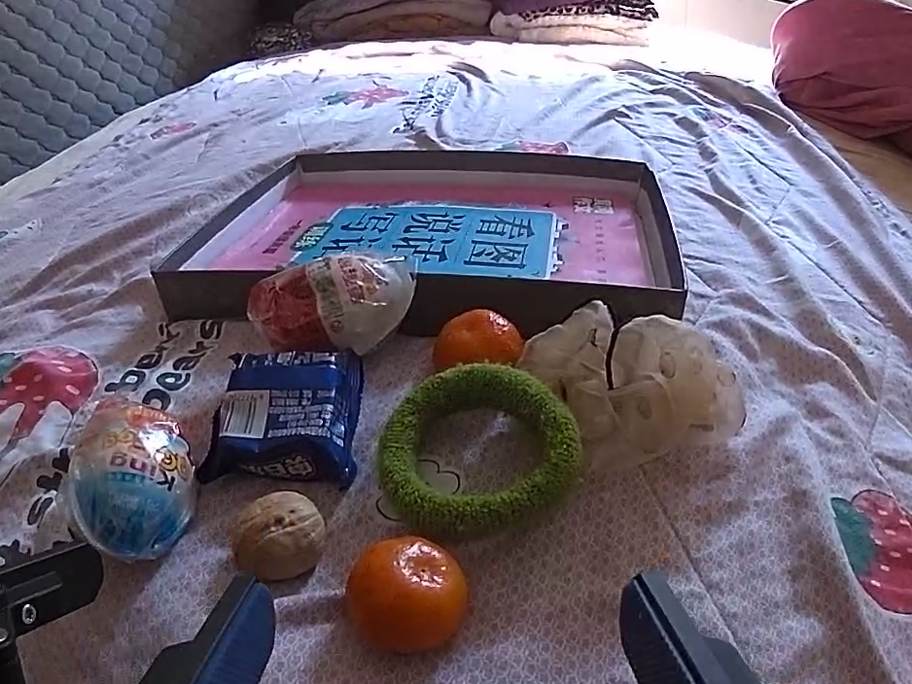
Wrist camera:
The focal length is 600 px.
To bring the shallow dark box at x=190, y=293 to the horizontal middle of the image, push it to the right.
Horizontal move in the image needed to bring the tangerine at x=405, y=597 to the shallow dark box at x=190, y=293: left.
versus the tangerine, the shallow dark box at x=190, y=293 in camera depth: farther
